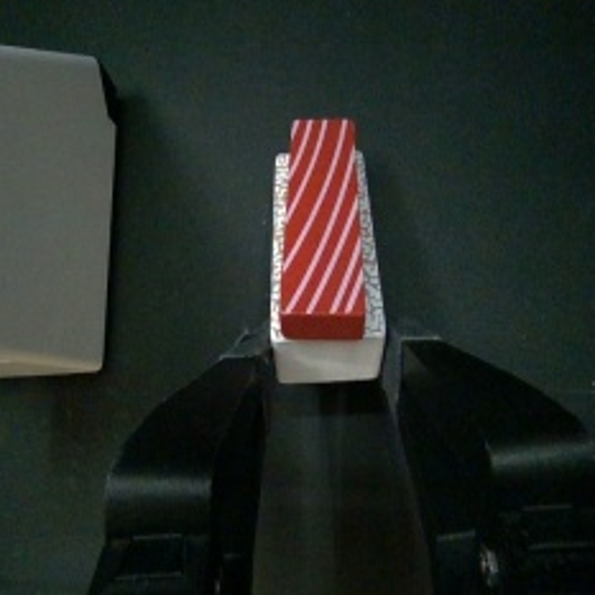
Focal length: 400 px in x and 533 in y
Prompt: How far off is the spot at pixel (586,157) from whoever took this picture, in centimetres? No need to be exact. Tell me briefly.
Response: I'd say 16cm.

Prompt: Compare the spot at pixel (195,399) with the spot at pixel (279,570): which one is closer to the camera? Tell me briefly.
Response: I'd say the spot at pixel (195,399).

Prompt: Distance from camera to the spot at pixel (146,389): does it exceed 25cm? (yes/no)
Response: no

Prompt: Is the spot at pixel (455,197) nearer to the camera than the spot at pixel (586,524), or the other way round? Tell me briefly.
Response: The spot at pixel (586,524) is closest.

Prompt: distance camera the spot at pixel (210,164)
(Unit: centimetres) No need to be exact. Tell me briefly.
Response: It's about 18cm away.

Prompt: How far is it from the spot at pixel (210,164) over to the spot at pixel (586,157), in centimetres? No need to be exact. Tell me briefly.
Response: The distance is about 16cm.

